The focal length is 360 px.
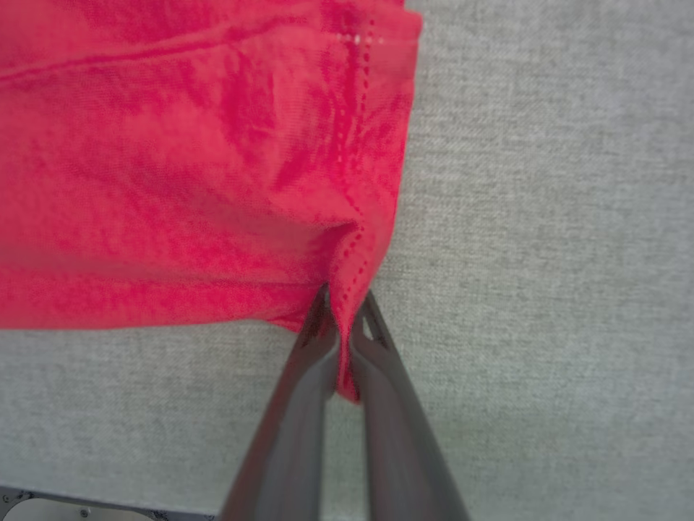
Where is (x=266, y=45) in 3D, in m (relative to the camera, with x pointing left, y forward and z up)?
(0.019, 0.083, 0.051)

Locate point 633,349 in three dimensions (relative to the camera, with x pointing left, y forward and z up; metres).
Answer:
(-0.082, 0.104, -0.026)

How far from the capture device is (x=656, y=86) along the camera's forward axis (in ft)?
0.32

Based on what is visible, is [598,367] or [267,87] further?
[598,367]

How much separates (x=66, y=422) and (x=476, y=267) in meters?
0.13

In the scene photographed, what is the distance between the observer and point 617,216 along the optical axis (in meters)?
0.10

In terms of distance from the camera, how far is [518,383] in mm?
103

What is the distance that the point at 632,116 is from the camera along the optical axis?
9.6 cm

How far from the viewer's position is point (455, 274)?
98 millimetres

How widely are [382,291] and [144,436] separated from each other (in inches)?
3.22

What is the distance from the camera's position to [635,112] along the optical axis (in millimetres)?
96

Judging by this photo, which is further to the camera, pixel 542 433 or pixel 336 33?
pixel 542 433

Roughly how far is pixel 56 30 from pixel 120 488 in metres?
0.13

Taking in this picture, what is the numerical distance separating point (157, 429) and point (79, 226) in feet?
0.20

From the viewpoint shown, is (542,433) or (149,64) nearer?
(149,64)

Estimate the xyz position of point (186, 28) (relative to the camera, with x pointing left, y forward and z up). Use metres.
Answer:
(0.039, 0.084, 0.057)

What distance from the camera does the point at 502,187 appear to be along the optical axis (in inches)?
3.78

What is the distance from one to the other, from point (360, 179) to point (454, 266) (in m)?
0.04

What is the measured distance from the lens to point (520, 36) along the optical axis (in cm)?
9.3

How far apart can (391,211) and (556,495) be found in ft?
0.33

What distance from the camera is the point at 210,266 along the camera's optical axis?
93mm
